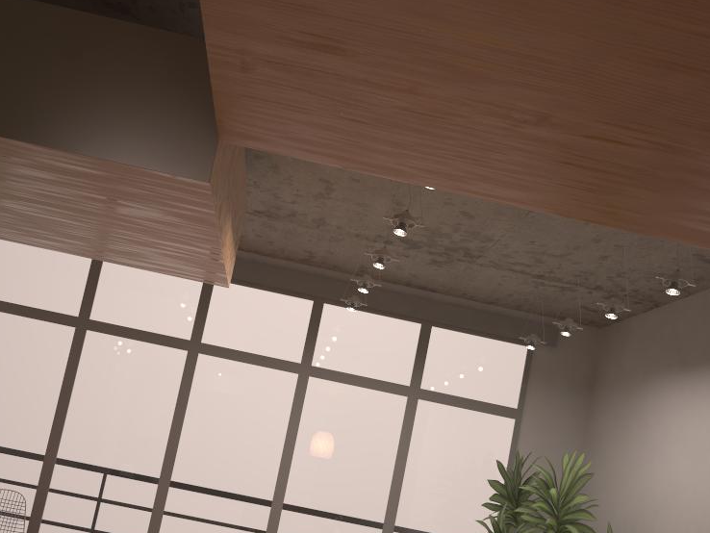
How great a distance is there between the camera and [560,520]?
606 cm

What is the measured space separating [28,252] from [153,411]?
183 cm

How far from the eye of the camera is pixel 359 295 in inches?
308

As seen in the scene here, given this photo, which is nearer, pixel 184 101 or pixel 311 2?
pixel 311 2

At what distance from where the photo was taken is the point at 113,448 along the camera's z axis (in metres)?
7.31

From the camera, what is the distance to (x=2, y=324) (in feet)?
24.4

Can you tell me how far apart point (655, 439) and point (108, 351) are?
4.64 metres

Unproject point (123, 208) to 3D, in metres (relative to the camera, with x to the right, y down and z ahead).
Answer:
(-1.09, -0.27, 4.01)

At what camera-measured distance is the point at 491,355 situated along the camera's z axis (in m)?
7.87

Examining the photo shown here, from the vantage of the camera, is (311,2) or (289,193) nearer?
(311,2)

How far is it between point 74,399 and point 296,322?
2.10m

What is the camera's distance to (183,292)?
302 inches

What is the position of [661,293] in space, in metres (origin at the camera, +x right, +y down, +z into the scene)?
(2.32, 0.22, 6.53)

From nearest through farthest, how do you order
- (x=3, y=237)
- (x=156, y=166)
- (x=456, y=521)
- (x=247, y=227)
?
(x=156, y=166) < (x=3, y=237) < (x=247, y=227) < (x=456, y=521)

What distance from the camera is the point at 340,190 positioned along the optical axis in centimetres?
563

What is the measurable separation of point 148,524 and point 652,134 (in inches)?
233

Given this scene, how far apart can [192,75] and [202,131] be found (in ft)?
0.76

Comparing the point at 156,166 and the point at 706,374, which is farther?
the point at 706,374

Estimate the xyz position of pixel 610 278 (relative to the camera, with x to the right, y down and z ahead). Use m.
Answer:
(1.89, 0.10, 6.40)

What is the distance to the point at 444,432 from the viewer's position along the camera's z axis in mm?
7668

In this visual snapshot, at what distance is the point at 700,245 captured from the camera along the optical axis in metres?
3.52

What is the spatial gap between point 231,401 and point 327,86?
204 inches

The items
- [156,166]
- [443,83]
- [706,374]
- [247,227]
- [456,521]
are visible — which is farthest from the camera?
[456,521]
